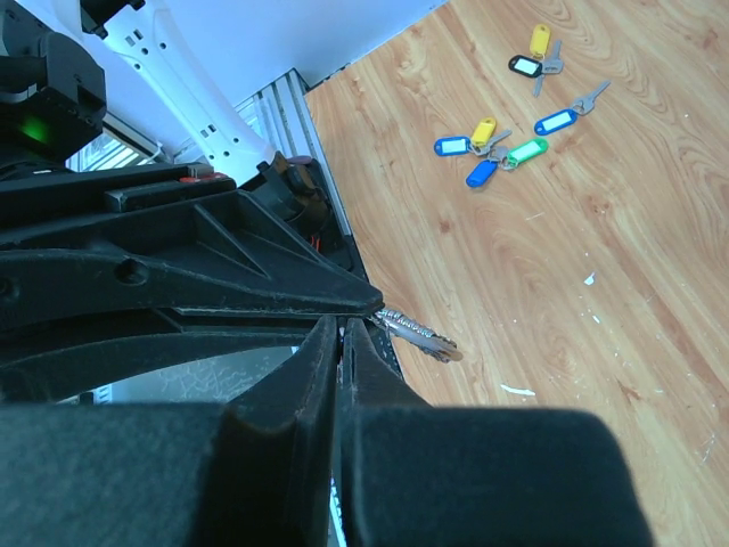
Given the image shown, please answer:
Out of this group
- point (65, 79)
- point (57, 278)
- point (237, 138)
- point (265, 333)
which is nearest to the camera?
point (57, 278)

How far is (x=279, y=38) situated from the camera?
0.716m

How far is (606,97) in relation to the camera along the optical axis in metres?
0.515

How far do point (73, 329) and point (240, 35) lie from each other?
0.683 metres

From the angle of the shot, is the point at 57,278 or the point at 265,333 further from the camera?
the point at 265,333

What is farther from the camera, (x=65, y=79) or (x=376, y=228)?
(x=376, y=228)

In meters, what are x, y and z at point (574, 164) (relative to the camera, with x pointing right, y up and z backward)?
(0.245, 0.122, -0.505)

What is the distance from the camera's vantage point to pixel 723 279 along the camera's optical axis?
1.344 feet

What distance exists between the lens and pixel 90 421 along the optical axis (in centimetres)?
3.3

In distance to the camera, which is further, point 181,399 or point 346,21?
point 346,21

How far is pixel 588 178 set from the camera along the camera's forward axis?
49.4 centimetres

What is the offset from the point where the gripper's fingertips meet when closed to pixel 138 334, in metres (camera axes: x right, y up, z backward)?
(-0.066, -0.001, 0.005)

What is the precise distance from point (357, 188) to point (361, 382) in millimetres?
557

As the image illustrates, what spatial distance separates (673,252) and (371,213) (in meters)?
0.345

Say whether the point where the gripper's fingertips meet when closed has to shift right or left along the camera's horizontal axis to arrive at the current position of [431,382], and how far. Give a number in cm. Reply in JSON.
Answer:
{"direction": "right", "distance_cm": 8.5}

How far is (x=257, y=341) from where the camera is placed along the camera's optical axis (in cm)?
15.3

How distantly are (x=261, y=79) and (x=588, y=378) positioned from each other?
0.685 m

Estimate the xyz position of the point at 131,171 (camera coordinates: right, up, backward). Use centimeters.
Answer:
(-8.6, 3.7, -16.6)

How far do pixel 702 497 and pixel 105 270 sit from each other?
1.549 ft

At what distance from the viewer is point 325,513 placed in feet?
0.254

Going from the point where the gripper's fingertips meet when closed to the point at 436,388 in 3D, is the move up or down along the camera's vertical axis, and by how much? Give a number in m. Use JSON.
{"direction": "down", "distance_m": 0.110}

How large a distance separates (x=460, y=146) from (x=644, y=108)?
0.676 ft

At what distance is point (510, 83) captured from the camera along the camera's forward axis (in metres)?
0.577

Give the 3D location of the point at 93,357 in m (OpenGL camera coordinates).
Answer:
(-0.086, -0.028, -0.141)

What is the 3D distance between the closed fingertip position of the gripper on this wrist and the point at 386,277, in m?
0.416

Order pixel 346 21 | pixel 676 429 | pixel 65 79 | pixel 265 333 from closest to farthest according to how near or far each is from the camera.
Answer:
pixel 265 333 < pixel 65 79 < pixel 676 429 < pixel 346 21

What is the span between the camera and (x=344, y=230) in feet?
2.009
